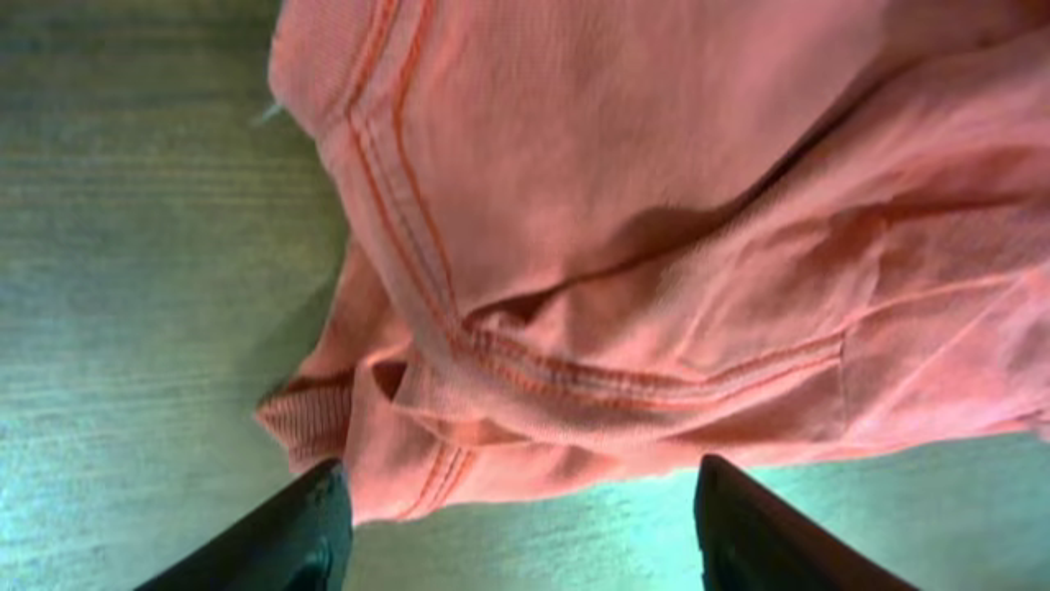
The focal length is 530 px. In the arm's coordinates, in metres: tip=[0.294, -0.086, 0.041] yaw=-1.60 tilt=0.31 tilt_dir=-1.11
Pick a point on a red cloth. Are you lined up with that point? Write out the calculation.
Red cloth: pixel (698, 197)
Where the gripper would land: (485, 397)
Error right in the picture ≈ 0.055 m
Error up in the picture ≈ 0.045 m
Picture right, in the arm's axes = (cos(yaw), sin(yaw)) = (cos(-1.60), sin(-1.60)) = (-0.029, -1.000)
Picture up, in the arm's axes = (-sin(yaw), cos(yaw)) = (1.000, -0.029)
Move = error right × picture right + error up × picture up = 0.055 × (-0.029, -1.000) + 0.045 × (1.000, -0.029) = (0.043, -0.056) m
New position = tip + move = (0.294, -0.086) + (0.043, -0.056) = (0.337, -0.142) m
Distance to move = √(0.043² + (-0.056)²) = 0.071 m
Lined up (within 0.02 m)? 0.071 ≥ 0.02, so no
